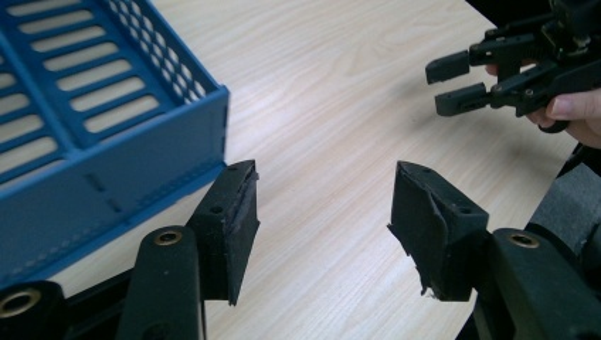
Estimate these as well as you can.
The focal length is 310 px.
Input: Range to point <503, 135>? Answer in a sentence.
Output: The camera is separated from point <503, 135> by 36.6 centimetres.
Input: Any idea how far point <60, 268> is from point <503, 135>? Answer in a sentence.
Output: Taking depth into account, point <60, 268> and point <503, 135> are 44.7 centimetres apart.
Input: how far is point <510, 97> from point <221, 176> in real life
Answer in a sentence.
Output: The estimated distance from point <510, 97> to point <221, 176> is 25.9 centimetres.
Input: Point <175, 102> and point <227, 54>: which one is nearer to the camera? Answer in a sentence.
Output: Measured from the camera, the closer of point <175, 102> and point <227, 54> is point <175, 102>.
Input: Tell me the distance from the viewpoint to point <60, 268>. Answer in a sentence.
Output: Point <60, 268> lies at roughly 19.5 centimetres from the camera.
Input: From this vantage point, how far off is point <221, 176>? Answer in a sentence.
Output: Measured from the camera, point <221, 176> is 9.3 centimetres away.
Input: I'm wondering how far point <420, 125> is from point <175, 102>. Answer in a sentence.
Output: The distance of point <175, 102> from point <420, 125> is about 25.5 centimetres.
